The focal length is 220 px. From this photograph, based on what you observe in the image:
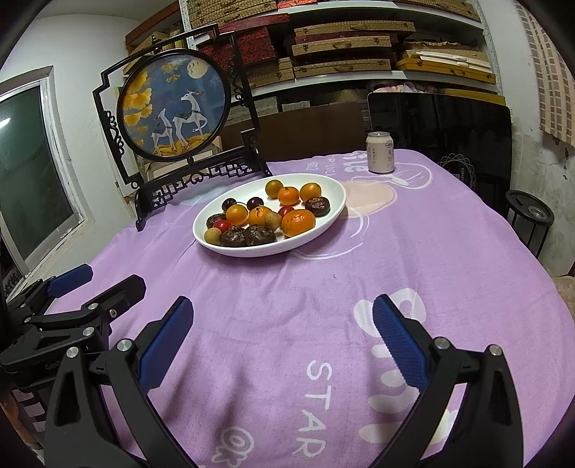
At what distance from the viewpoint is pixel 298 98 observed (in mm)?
1090

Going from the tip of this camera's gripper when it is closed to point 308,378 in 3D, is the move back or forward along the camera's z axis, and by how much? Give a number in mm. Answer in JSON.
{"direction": "forward", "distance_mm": 19}

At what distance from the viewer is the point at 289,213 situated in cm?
29.6

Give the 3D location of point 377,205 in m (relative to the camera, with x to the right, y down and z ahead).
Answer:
(0.151, -0.048, 0.339)

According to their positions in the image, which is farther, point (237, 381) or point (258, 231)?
point (258, 231)

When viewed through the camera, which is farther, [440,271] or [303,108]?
[303,108]

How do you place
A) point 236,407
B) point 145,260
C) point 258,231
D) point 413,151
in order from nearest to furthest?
point 236,407 → point 258,231 → point 145,260 → point 413,151

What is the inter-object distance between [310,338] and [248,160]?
0.508 metres

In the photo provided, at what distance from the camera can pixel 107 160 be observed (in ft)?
3.436

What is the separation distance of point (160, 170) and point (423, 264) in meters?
1.584

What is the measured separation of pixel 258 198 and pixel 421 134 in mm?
996

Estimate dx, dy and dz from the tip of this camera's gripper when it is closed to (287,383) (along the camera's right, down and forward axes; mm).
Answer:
(1, 82, 20)

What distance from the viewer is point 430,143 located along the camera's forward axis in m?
0.893

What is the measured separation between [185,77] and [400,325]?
614 millimetres

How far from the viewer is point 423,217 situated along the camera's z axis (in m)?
0.280

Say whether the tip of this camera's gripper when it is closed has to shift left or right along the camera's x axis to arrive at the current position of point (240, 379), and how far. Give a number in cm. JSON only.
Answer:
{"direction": "left", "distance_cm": 3.9}

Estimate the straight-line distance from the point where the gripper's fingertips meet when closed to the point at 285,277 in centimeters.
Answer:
12.4

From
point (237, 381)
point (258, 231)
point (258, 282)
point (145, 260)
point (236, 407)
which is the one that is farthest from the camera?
point (145, 260)

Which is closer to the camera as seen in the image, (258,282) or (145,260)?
(258,282)

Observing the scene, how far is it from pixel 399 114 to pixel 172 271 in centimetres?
112.8

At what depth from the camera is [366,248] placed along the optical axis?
26.3 centimetres

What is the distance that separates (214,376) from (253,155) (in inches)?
20.87

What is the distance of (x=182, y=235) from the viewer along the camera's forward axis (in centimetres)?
40.4

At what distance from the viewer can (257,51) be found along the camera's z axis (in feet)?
2.768

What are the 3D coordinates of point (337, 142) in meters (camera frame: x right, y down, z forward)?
(0.280, -0.494, 1.090)

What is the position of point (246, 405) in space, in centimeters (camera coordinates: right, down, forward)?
(-3.0, 13.5, 13.5)

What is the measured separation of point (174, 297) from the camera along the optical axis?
257mm
